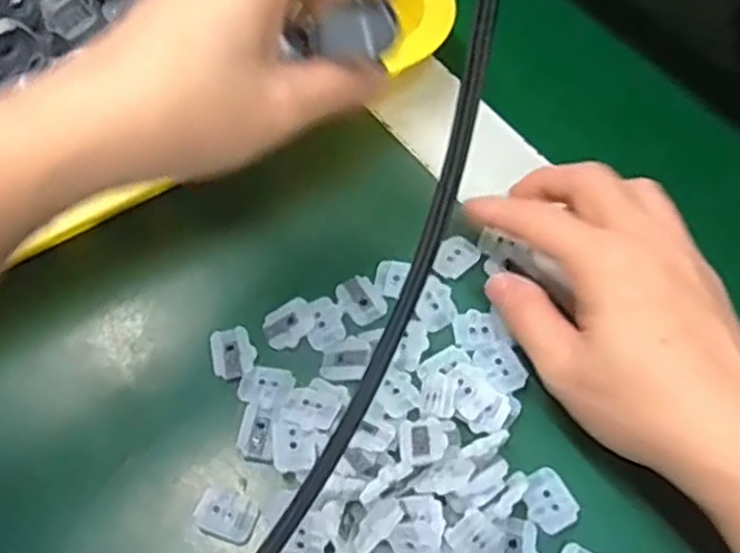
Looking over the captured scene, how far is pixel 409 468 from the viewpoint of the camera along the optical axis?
0.271m

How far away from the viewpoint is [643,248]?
261mm

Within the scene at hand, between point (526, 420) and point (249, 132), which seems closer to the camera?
point (249, 132)

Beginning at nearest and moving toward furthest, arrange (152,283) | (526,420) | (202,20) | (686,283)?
(202,20)
(686,283)
(526,420)
(152,283)

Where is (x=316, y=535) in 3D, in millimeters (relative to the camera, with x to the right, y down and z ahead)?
(-19, 90, 267)

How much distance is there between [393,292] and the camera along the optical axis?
32.6 centimetres

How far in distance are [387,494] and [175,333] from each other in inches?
5.32

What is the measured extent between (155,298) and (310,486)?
0.553 feet

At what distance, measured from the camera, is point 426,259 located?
20.1 centimetres

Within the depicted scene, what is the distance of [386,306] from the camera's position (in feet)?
1.061

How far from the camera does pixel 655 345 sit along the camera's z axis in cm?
24.6

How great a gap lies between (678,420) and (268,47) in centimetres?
17.3

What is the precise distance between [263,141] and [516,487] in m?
0.148

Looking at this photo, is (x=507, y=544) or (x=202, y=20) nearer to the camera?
(x=202, y=20)

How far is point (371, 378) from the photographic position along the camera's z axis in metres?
0.209

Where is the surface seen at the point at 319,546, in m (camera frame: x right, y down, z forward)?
(-0.017, 0.094, 0.268)

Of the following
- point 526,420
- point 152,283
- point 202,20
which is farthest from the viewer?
point 152,283

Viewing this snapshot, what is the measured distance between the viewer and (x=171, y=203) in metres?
0.361

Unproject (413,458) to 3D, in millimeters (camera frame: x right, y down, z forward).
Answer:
(15, 65, 272)

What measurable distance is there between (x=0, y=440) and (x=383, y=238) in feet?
0.611

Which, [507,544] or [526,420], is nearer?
[507,544]

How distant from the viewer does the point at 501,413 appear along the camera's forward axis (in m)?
0.291
